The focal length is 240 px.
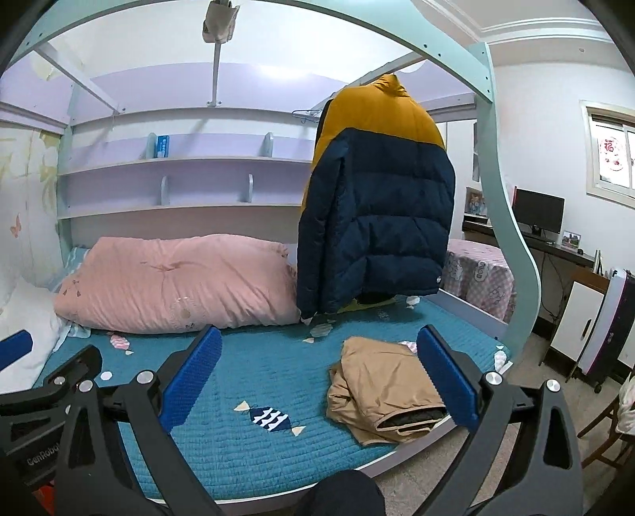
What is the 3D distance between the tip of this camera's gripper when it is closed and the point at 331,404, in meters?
0.42

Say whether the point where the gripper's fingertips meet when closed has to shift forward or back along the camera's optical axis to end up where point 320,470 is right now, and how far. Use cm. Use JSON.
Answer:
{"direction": "forward", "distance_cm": 21.2}

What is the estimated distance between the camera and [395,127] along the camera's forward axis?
66.6 cm

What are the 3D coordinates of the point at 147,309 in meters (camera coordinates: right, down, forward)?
(-0.539, 0.158, 0.630)

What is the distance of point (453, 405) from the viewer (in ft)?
0.24

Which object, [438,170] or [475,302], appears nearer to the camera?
[438,170]

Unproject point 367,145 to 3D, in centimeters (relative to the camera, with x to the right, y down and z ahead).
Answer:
(14.5, -32.8, 64.6)

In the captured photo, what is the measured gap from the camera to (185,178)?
1086 millimetres

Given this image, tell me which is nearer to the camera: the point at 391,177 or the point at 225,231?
the point at 391,177

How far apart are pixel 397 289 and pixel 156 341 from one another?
2.770ft

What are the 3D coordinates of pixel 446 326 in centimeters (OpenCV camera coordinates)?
(51.0, 26.6, 85.4)

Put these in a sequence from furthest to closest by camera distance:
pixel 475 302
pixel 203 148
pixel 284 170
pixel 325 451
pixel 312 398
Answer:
pixel 284 170, pixel 203 148, pixel 475 302, pixel 312 398, pixel 325 451

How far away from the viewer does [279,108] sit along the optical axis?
3.881 ft

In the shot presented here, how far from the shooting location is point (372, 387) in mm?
455

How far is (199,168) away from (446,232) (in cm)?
116.7

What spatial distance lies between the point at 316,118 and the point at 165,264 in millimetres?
1131

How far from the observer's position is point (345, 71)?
4.140 feet

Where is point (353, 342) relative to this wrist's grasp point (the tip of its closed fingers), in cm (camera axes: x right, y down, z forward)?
(9.0, 17.2, 46.4)

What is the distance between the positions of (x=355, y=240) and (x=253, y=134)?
91.1 centimetres

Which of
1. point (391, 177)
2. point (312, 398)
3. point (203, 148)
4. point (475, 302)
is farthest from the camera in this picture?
point (203, 148)

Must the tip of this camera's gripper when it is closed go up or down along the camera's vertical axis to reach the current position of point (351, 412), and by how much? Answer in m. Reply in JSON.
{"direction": "down", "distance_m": 0.278}

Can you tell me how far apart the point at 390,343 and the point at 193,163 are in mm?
1194

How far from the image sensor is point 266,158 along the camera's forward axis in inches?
44.48

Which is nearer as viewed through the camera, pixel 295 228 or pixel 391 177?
pixel 391 177

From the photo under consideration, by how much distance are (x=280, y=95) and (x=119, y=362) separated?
144.9cm

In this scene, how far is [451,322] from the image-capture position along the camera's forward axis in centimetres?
88.8

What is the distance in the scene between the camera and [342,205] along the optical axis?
62.5 cm
